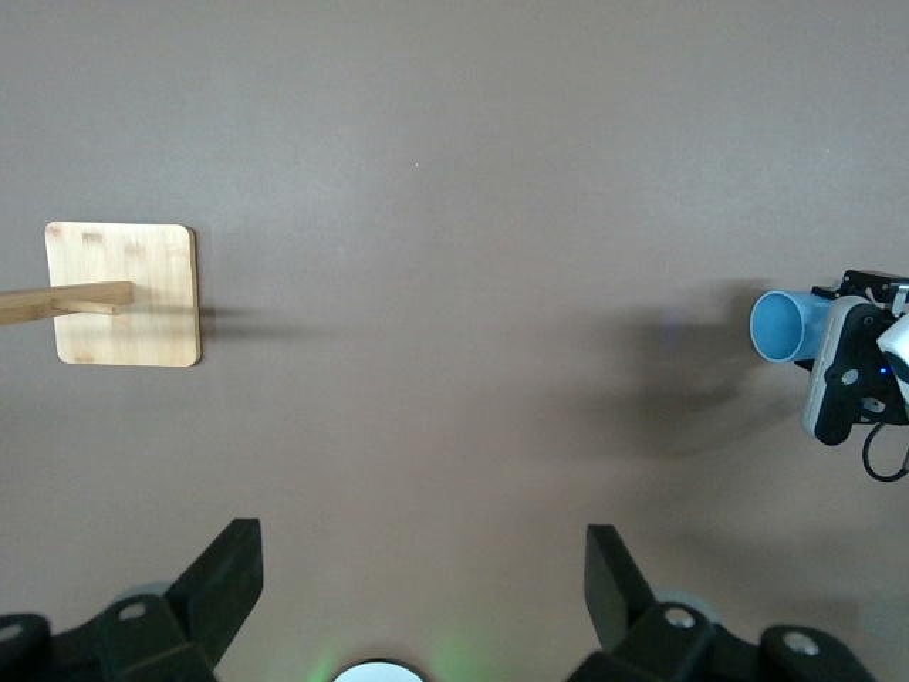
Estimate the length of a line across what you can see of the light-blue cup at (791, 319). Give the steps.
Actual size ≈ 6.5 cm
Edges: (791, 291), (791, 360)
Size in pixels = 360 - 291 = 69 px
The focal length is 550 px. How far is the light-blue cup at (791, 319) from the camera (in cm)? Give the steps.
Distance from the camera = focal length × actual size / size in pixels = 550 × 6.5 / 69 = 51.8 cm
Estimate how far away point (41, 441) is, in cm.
65.3
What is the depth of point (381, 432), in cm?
65.6
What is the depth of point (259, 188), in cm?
60.8
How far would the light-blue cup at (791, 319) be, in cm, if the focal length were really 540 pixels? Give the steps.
Distance from the camera = focal length × actual size / size in pixels = 540 × 6.5 / 69 = 50.9 cm
